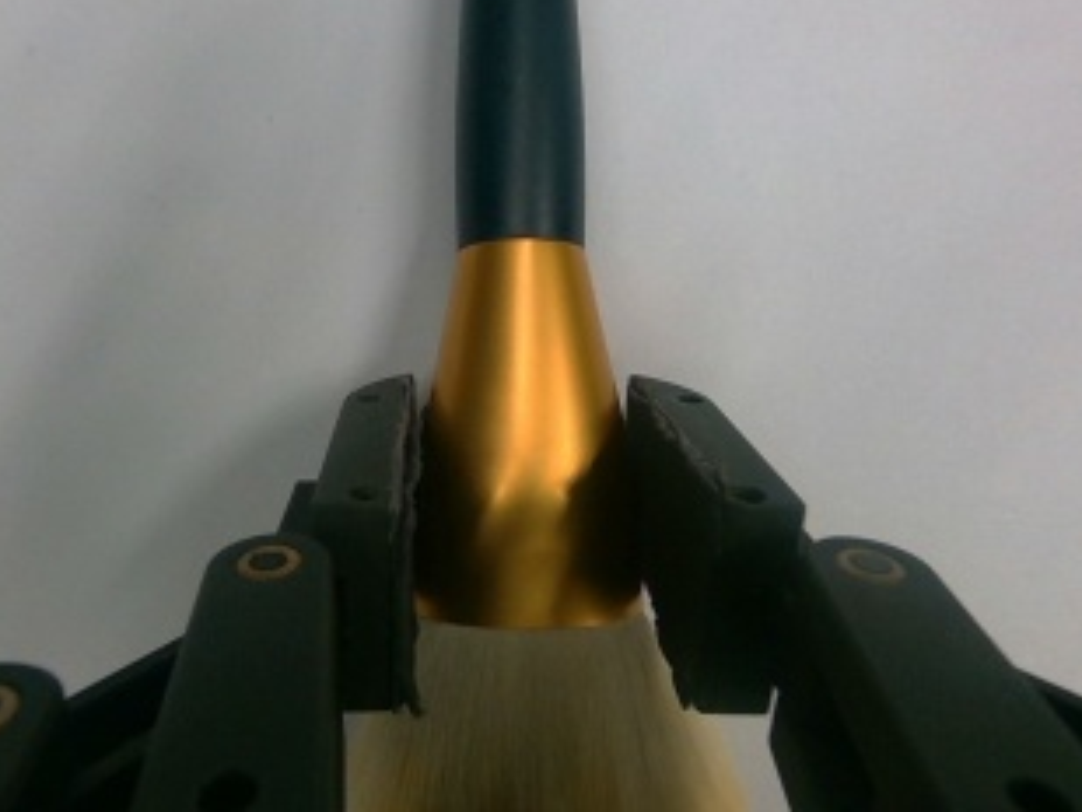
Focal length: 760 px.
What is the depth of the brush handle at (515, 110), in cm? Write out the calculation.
Actual size ≈ 1.4 cm
Opposite edges: (460, 110), (579, 110)
Size in pixels = 579 - 460 = 119 px
Distance from the camera = focal length × actual size / size in pixels = 760 × 1.4 / 119 = 8.9 cm
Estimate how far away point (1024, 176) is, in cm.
11.5
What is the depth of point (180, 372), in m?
0.114
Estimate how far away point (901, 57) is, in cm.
11.5
